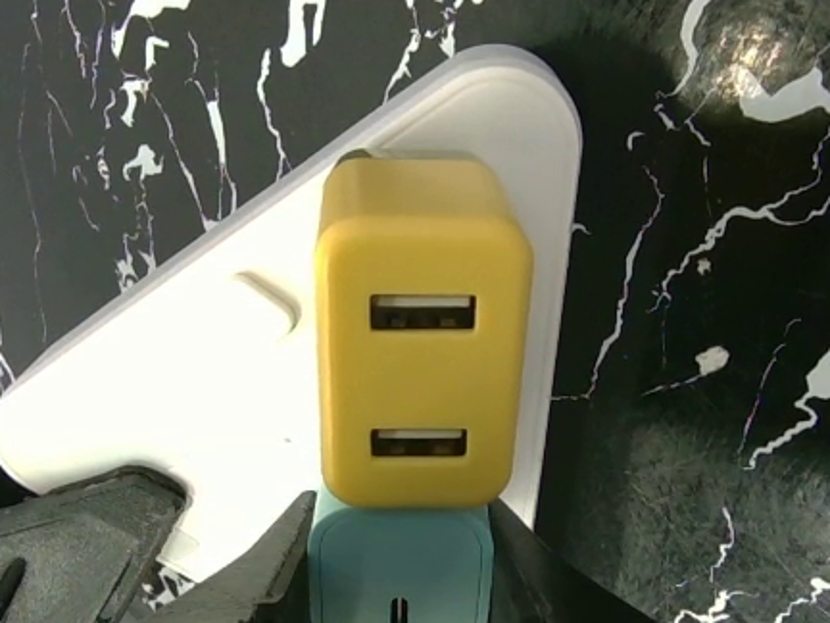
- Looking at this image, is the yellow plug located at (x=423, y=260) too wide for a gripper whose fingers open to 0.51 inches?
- yes
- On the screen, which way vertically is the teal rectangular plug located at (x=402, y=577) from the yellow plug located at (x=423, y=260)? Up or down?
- down
